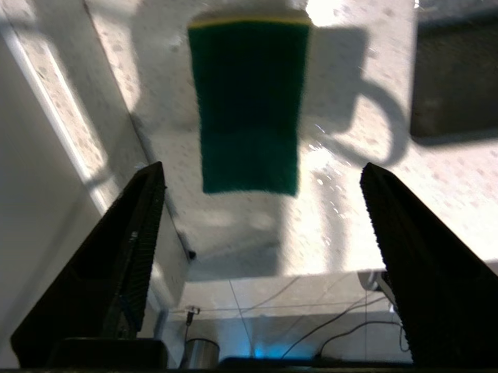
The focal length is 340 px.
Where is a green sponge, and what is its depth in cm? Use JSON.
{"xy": [249, 104], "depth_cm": 18.6}
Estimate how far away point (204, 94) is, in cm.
18.5
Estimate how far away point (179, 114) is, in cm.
20.1
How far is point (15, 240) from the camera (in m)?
0.134
